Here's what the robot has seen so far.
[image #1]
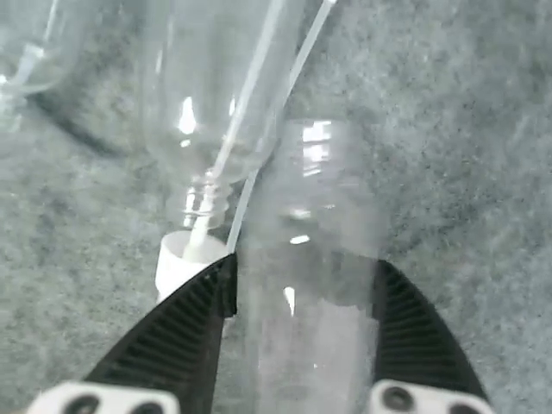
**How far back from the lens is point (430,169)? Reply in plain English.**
It's 15.3 centimetres away.

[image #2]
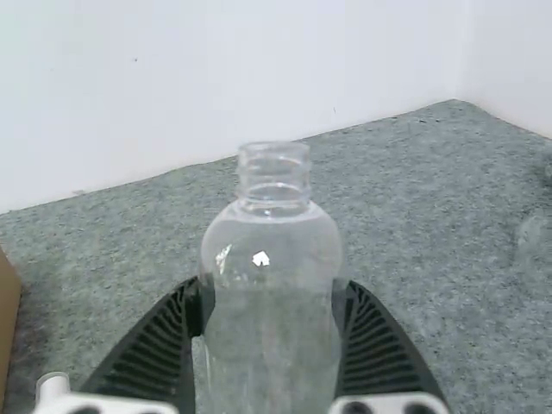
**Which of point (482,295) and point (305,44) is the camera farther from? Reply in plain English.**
Point (305,44) is further away.

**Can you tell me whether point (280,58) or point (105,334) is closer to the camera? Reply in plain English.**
Point (105,334) sits closer.

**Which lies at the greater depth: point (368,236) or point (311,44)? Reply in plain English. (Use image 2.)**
I'd go with point (311,44).

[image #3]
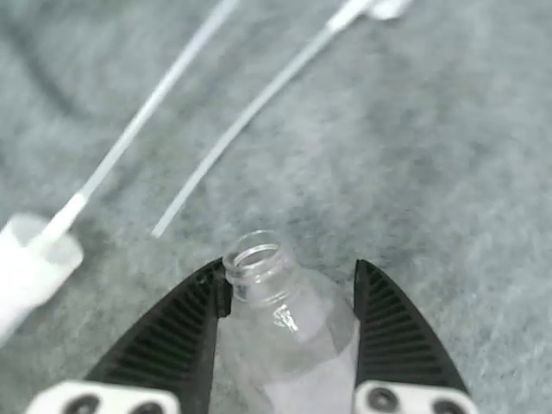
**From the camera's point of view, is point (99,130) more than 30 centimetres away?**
no

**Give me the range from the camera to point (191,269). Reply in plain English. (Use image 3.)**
Looks like 15.1 centimetres.

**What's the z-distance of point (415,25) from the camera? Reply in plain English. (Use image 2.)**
Looks like 49.4 centimetres.

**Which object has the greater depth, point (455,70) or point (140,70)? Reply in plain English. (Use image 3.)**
My answer is point (455,70).

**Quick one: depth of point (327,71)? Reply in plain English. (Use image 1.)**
It's roughly 14.1 centimetres from the lens.

